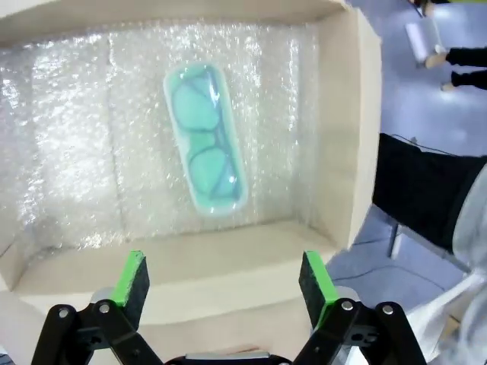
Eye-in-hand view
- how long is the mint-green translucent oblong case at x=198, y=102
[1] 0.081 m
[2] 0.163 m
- [2] 0.163 m
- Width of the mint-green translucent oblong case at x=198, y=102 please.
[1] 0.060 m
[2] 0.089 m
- [1] 0.060 m
